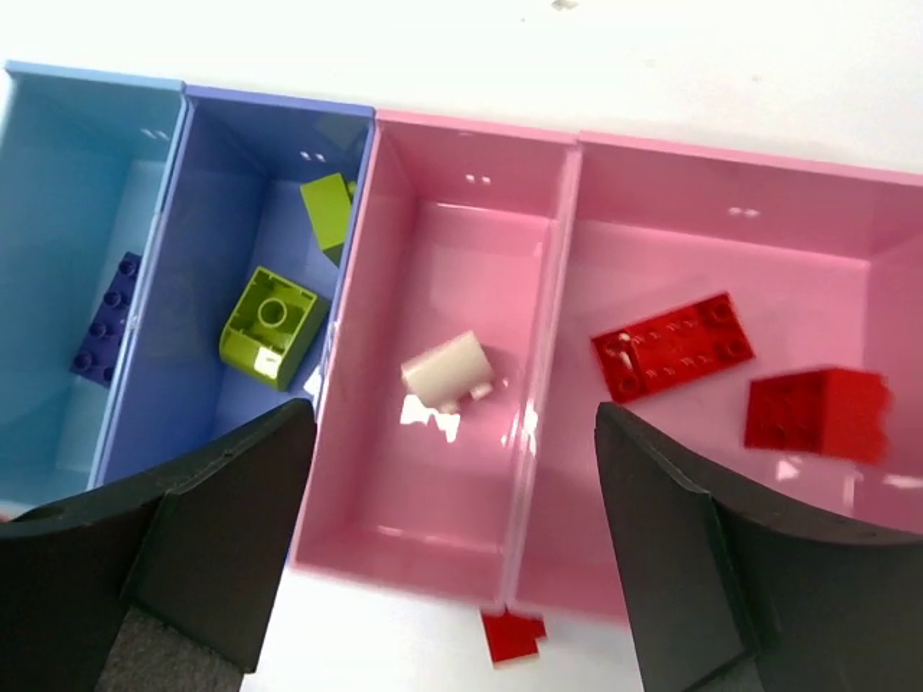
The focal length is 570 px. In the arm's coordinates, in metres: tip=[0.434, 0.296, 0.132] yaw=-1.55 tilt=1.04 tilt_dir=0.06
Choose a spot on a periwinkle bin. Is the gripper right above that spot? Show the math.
Periwinkle bin: at (231, 159)
Going straight down, the gripper lands at: (481, 423)
Gap right in the picture ≈ -0.107 m
Gap up in the picture ≈ 0.112 m
Picture right, in the arm's axes = (cos(yaw), sin(yaw)) = (cos(-1.55), sin(-1.55)) = (0.021, -1.000)
Picture up, in the arm's axes = (-sin(yaw), cos(yaw)) = (1.000, 0.021)
Move = gap right × picture right + gap up × picture up = -0.107 × (0.021, -1.000) + 0.112 × (1.000, 0.021) = (0.110, 0.109) m
Goal = tip + move = (0.434, 0.296) + (0.110, 0.109) = (0.544, 0.405) m
Length of the move = √(0.110² + 0.109²) = 0.155 m
Lined up (within 0.02 m)? 0.155 ≥ 0.02, so no
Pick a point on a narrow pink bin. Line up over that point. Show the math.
Narrow pink bin: at (462, 476)
Going straight down, the gripper lands at: (481, 423)
Gap right in the picture ≈ -0.009 m
Gap up in the picture ≈ -0.024 m
Picture right, in the arm's axes = (cos(yaw), sin(yaw)) = (cos(-1.55), sin(-1.55)) = (0.021, -1.000)
Picture up, in the arm's axes = (-sin(yaw), cos(yaw)) = (1.000, 0.021)
Move = gap right × picture right + gap up × picture up = -0.009 × (0.021, -1.000) + (-0.024) × (1.000, 0.021) = (-0.024, 0.008) m
Goal = tip + move = (0.434, 0.296) + (-0.024, 0.008) = (0.410, 0.304) m
Length of the move = √((-0.024)² + 0.008²) = 0.025 m
Lined up to begin with (within 0.02 m)? 0.025 ≥ 0.02, so no
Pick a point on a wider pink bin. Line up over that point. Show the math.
Wider pink bin: at (692, 188)
Going straight down, the gripper lands at: (481, 423)
Gap right in the picture ≈ 0.086 m
Gap up in the picture ≈ 0.089 m
Picture right, in the arm's axes = (cos(yaw), sin(yaw)) = (cos(-1.55), sin(-1.55)) = (0.021, -1.000)
Picture up, in the arm's axes = (-sin(yaw), cos(yaw)) = (1.000, 0.021)
Move = gap right × picture right + gap up × picture up = 0.086 × (0.021, -1.000) + 0.089 × (1.000, 0.021) = (0.091, -0.084) m
Goal = tip + move = (0.434, 0.296) + (0.091, -0.084) = (0.525, 0.212) m
Length of the move = √(0.091² + (-0.084)²) = 0.124 m
Lined up to begin with (within 0.02 m)? 0.124 ≥ 0.02, so no
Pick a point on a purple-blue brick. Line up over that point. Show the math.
Purple-blue brick: at (104, 339)
Going straight down, the gripper lands at: (481, 423)
Gap right in the picture ≈ -0.178 m
Gap up in the picture ≈ 0.039 m
Picture right, in the arm's axes = (cos(yaw), sin(yaw)) = (cos(-1.55), sin(-1.55)) = (0.021, -1.000)
Picture up, in the arm's axes = (-sin(yaw), cos(yaw)) = (1.000, 0.021)
Move = gap right × picture right + gap up × picture up = -0.178 × (0.021, -1.000) + 0.039 × (1.000, 0.021) = (0.035, 0.179) m
Goal = tip + move = (0.434, 0.296) + (0.035, 0.179) = (0.469, 0.475) m
Length of the move = √(0.035² + 0.179²) = 0.182 m
Lined up to begin with (within 0.02 m)? 0.182 ≥ 0.02, so no
